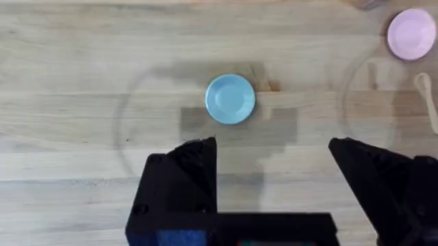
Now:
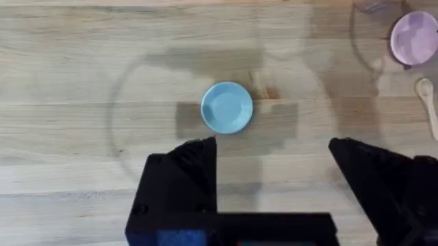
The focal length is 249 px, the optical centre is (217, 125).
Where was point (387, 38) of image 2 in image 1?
[384, 34]
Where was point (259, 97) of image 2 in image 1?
[261, 89]
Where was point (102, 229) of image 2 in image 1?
[108, 218]
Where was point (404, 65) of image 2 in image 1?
[402, 60]
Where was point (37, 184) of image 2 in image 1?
[48, 172]
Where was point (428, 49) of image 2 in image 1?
[424, 45]
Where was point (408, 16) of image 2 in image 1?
[403, 14]
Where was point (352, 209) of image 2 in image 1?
[353, 202]
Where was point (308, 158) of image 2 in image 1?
[309, 150]
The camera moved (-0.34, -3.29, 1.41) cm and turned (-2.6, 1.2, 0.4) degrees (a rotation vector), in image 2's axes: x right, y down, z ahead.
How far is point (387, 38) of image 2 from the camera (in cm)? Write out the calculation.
In image 1: (384, 34)
Lens distortion: small
Without the rotation = (384, 34) rotated by (2.6, -1.2, -0.4) degrees = (379, 21)
Parallax in y = 21 − 38 = -17 px
Pixels from centre = 21 − 125 = -104 px
Depth = (focal length × move down − pixels from centre × move ahead) / parallax = (249 × (-3.29) − (-104) × 1.41) / (-17) = (-819.21 − (-146.64)) / (-17) = -672.57 / (-17) = 39.6 cm
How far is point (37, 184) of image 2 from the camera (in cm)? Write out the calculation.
In image 1: (48, 172)
Lens distortion: small
Without the rotation = (48, 172) rotated by (2.6, -1.2, -0.4) degrees = (42, 162)
Parallax in y = 162 − 184 = -22 px
Pixels from centre = 162 − 125 = 37 px
Depth = (focal length × move down − pixels from centre × move ahead) / parallax = (249 × (-3.29) − 37 × 1.41) / (-22) = (-819.21 − 52.17) / (-22) = -871.38 / (-22) = 39.6 cm
